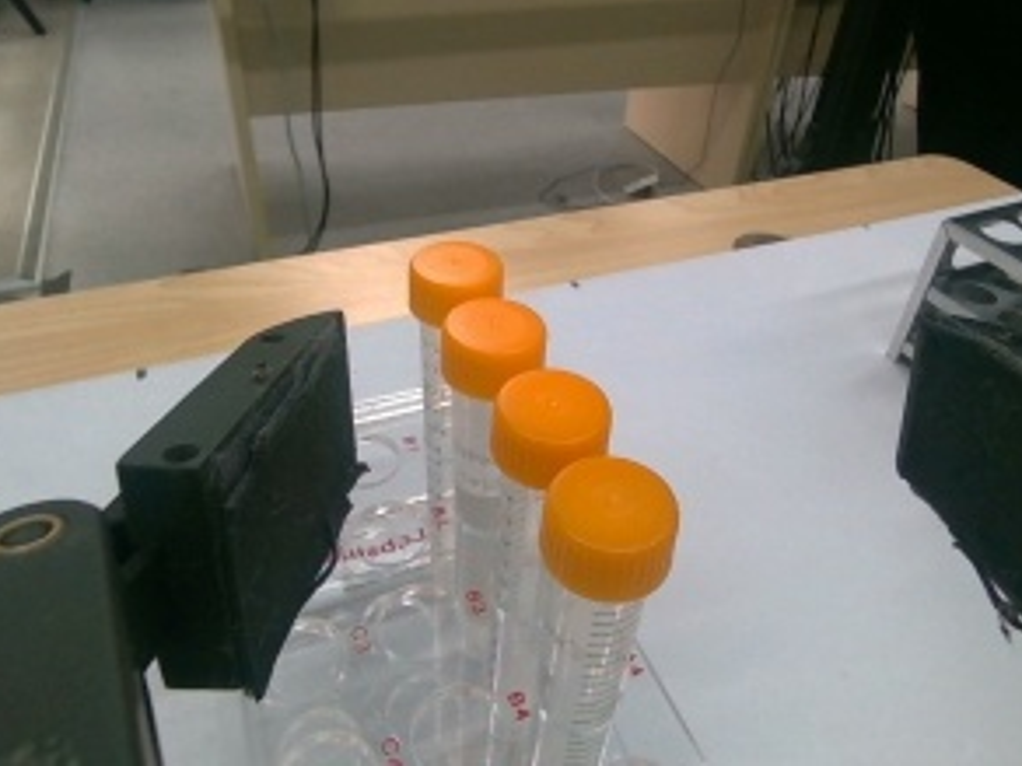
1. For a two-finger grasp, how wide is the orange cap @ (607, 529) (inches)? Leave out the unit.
0.8
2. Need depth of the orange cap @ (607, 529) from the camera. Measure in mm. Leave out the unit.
113
